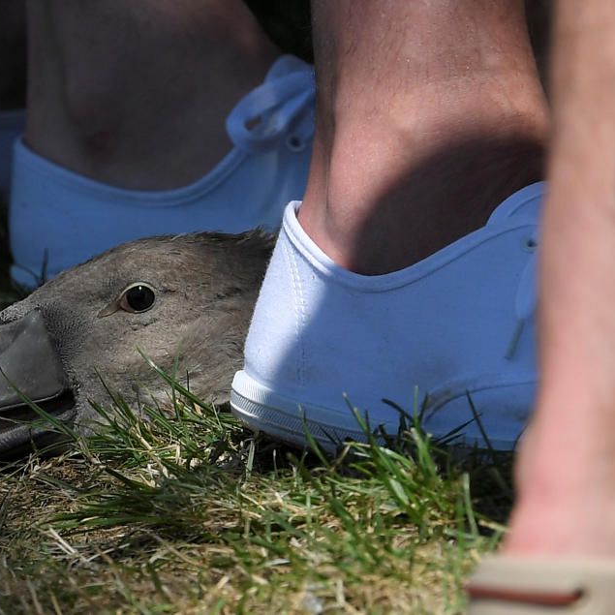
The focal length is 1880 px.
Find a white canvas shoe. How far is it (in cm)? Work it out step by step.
Position in the image: (203, 204)
Edge pixels: (12, 245), (311, 132)
Apparent size = √((311 - 12)² + (245 - 132)²) = 320 px
Actual size ≈ 15.0 cm
Distance = focal length × actual size / apparent size = 1880 × 15.0 / 320 = 88.1 cm
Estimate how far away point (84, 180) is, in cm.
89.8
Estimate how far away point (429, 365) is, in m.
0.650
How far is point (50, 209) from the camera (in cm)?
91.3
